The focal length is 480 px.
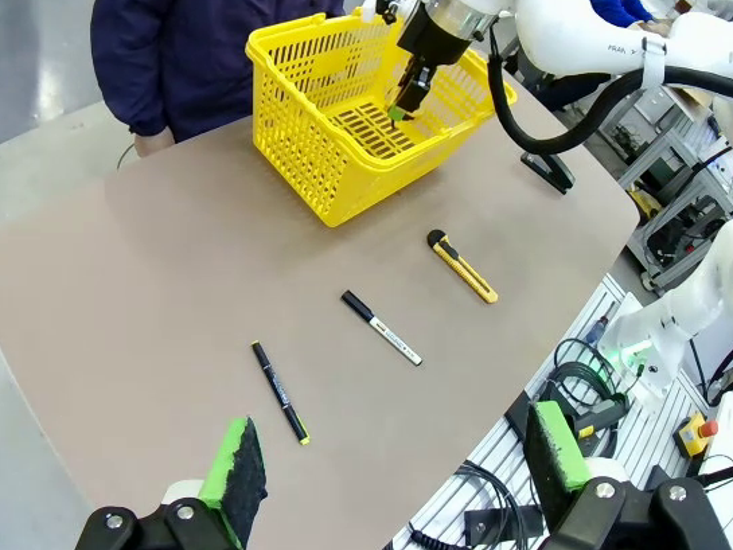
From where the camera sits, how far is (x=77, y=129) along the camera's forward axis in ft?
5.217

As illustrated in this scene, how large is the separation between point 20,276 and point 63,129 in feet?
4.709

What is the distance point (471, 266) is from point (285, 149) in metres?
0.338

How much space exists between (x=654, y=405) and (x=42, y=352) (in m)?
1.154

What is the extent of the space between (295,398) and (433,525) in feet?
1.122

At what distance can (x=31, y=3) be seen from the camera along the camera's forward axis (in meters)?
1.836

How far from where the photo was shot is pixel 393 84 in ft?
2.703

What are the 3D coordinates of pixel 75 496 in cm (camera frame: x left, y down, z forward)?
(79.6, 60.0, 106.6)

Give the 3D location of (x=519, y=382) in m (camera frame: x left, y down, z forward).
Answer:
(-0.228, 0.159, 0.684)

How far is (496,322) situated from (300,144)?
15.32 inches

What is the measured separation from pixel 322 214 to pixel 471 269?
0.809 ft

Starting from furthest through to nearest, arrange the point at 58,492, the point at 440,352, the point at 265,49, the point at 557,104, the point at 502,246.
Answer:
the point at 557,104 > the point at 58,492 > the point at 502,246 > the point at 440,352 > the point at 265,49

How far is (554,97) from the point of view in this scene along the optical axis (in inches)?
108.35

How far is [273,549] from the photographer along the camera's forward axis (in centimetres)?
46.1

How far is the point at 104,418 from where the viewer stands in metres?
0.460

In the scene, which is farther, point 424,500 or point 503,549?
point 503,549

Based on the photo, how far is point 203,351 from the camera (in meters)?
0.540

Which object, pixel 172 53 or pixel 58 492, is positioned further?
pixel 58 492

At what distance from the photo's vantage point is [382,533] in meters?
0.512

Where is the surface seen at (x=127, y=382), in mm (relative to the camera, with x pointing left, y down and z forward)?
(268, 119, 489)

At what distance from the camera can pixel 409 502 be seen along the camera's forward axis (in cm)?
54.1

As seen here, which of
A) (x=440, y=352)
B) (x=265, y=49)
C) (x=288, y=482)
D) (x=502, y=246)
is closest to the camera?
(x=288, y=482)

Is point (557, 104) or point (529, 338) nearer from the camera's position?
point (529, 338)
